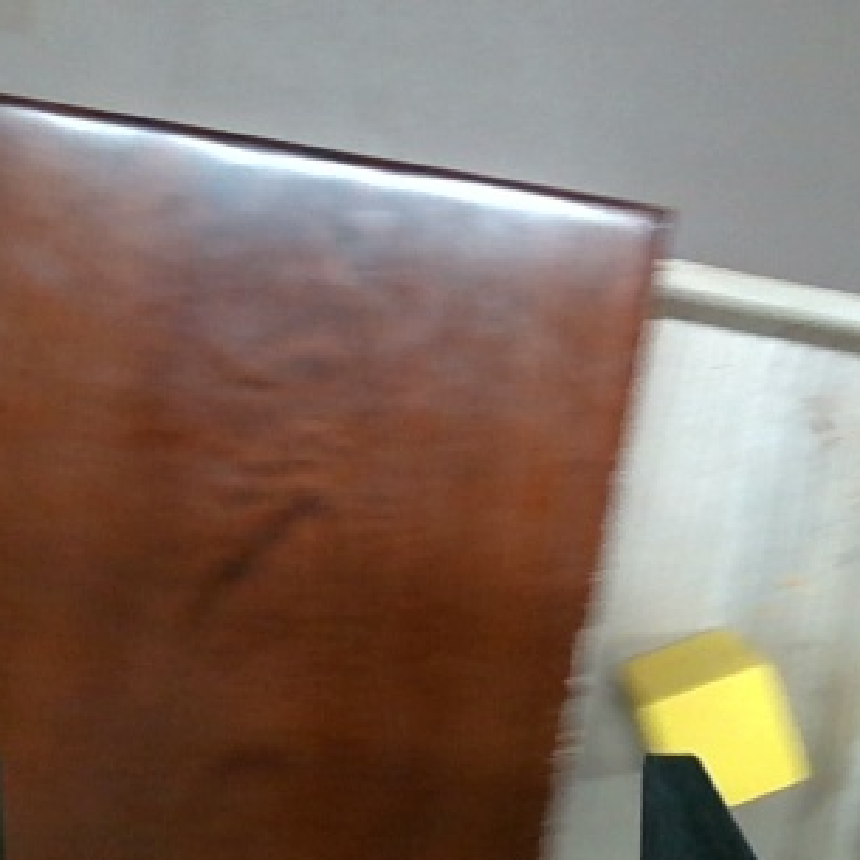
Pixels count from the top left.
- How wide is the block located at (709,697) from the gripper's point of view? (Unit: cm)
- 5.6 cm
